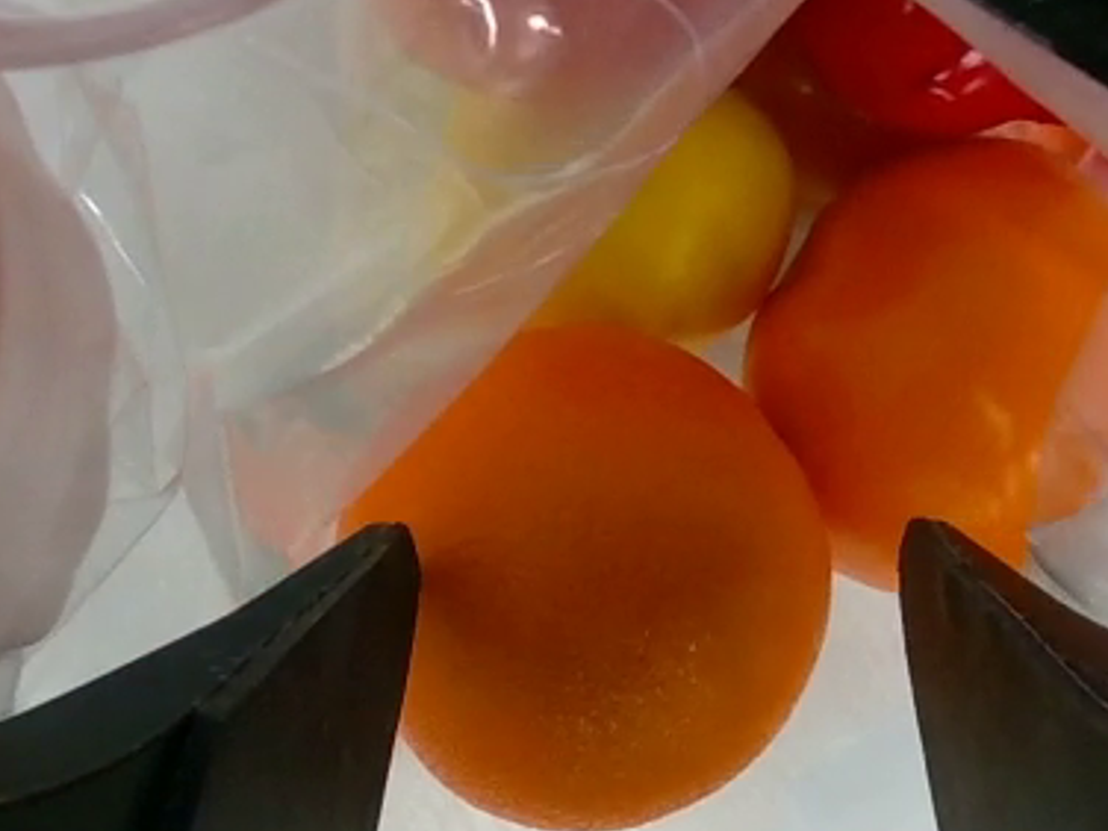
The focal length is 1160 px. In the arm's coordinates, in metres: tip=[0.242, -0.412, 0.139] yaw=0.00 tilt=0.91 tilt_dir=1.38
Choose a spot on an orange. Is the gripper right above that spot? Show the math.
Orange: at (602, 581)
Going straight down, the gripper lands at: (636, 545)
Offset right in the picture ≈ -0.004 m
Offset up in the picture ≈ -0.005 m
Picture right, in the arm's axes = (cos(yaw), sin(yaw)) = (cos(0.00), sin(0.00)) = (1.000, 0.000)
Picture up, in the arm's axes = (-sin(yaw), cos(yaw)) = (0.000, 1.000)
Move = offset right × picture right + offset up × picture up = -0.004 × (1.000, 0.000) + (-0.005) × (0.000, 1.000) = (-0.004, -0.005) m
Target = tip + move = (0.242, -0.412) + (-0.004, -0.005) = (0.238, -0.417) m
Distance to move = √((-0.004)² + (-0.005)²) = 0.006 m
Lined up (within 0.02 m)? 0.006 < 0.02, so yes
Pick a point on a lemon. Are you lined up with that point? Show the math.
Lemon: at (691, 228)
Going straight down, the gripper lands at: (636, 545)
Offset right in the picture ≈ 0.016 m
Offset up in the picture ≈ 0.049 m
Picture right, in the arm's axes = (cos(yaw), sin(yaw)) = (cos(0.00), sin(0.00)) = (1.000, 0.000)
Picture up, in the arm's axes = (-sin(yaw), cos(yaw)) = (0.000, 1.000)
Move = offset right × picture right + offset up × picture up = 0.016 × (1.000, 0.000) + 0.049 × (0.000, 1.000) = (0.016, 0.049) m
Target = tip + move = (0.242, -0.412) + (0.016, 0.049) = (0.258, -0.363) m
Distance to move = √(0.016² + 0.049²) = 0.052 m
Lined up (within 0.02 m)? 0.052 ≥ 0.02, so no
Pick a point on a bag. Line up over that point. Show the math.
Bag: at (13, 287)
Going straight down, the gripper lands at: (636, 545)
Offset right in the picture ≈ -0.110 m
Offset up in the picture ≈ 0.046 m
Picture right, in the arm's axes = (cos(yaw), sin(yaw)) = (cos(0.00), sin(0.00)) = (1.000, 0.000)
Picture up, in the arm's axes = (-sin(yaw), cos(yaw)) = (0.000, 1.000)
Move = offset right × picture right + offset up × picture up = -0.110 × (1.000, 0.000) + 0.046 × (0.000, 1.000) = (-0.110, 0.046) m
Target = tip + move = (0.242, -0.412) + (-0.110, 0.046) = (0.132, -0.366) m
Distance to move = √((-0.110)² + 0.046²) = 0.119 m
Lined up to begin with (within 0.02 m)? 0.119 ≥ 0.02, so no
